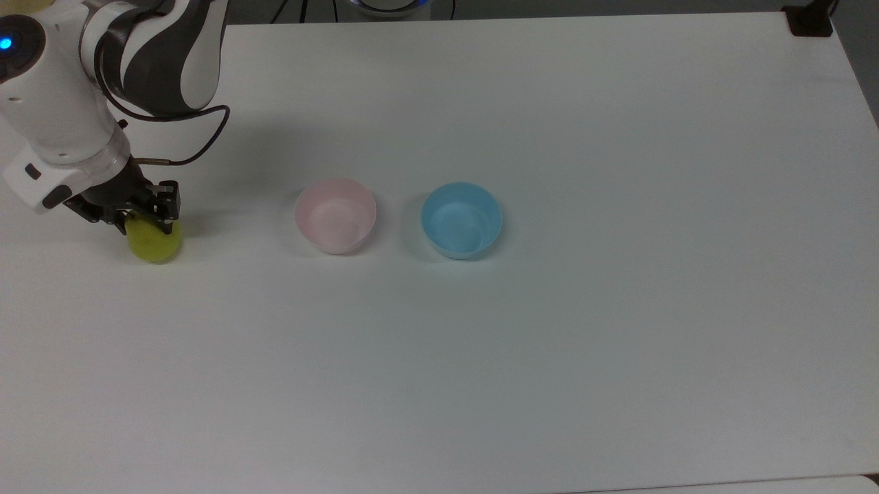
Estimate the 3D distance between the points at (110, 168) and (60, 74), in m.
0.14
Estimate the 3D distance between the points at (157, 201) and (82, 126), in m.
0.21
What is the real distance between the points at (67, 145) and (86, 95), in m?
0.06
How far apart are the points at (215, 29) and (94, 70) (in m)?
0.12
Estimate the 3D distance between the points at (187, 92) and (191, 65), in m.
0.03
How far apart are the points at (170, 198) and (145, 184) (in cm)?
3.3
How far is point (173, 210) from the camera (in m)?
0.81
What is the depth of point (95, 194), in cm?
71.1
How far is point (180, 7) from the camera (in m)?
0.61
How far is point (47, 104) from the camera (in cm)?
56.8
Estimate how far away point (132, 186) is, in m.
0.73
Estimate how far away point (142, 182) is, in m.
0.76
